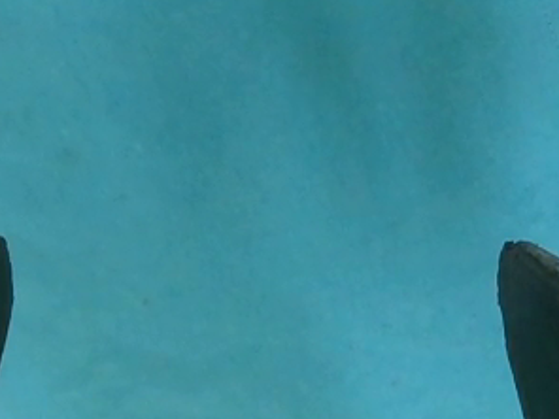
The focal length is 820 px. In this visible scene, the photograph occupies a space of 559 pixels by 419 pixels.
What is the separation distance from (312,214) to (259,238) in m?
0.02

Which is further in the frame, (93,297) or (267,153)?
(93,297)

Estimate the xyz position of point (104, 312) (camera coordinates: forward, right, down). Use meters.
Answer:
(0.237, -0.050, 0.029)

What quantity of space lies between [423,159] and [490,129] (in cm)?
1.8

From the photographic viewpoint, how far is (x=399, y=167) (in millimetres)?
208

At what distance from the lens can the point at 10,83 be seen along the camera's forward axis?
0.721 ft

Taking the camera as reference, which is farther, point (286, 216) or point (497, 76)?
point (286, 216)

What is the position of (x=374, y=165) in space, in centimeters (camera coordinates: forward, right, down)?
(20.9, 2.4, -1.2)

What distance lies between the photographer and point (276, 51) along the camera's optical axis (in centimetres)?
20.4

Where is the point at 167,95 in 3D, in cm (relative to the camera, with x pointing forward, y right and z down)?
(21.3, -2.9, -3.0)

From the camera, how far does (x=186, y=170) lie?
219mm

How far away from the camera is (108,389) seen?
0.25m

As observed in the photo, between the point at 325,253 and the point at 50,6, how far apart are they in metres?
0.10

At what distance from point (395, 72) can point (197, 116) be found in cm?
5.3

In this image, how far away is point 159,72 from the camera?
0.693 feet

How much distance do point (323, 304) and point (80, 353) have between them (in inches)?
2.95

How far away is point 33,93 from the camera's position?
8.63 inches

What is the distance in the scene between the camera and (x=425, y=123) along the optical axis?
203mm

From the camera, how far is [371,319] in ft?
0.73

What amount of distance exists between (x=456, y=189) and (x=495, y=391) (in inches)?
2.28
